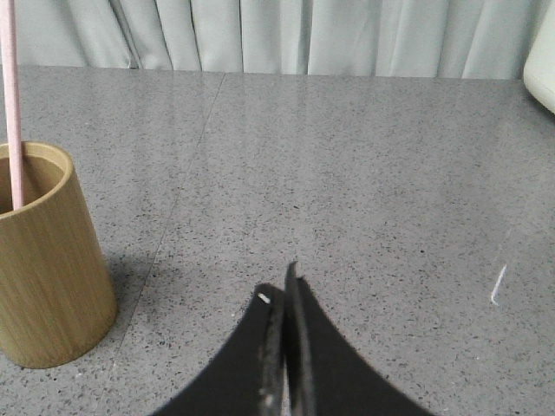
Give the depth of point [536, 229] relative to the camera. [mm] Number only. 411
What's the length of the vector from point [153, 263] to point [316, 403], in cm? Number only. 32.7
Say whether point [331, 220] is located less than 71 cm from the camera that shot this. Yes.
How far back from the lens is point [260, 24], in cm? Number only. 67.2
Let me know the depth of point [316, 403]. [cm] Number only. 6.3
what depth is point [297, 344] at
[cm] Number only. 8.4
